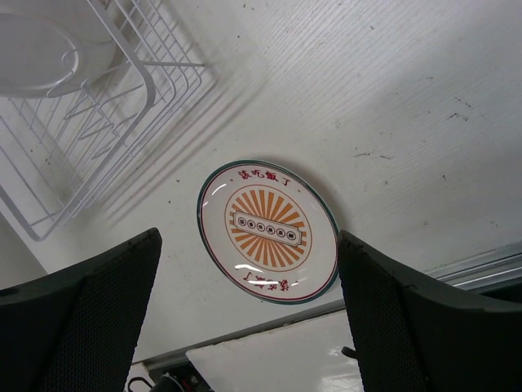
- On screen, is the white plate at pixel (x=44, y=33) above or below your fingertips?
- Above.
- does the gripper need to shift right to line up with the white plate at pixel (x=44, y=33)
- Nope.
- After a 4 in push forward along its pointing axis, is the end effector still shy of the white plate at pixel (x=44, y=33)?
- Yep.
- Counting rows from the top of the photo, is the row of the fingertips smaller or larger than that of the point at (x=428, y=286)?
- Smaller.
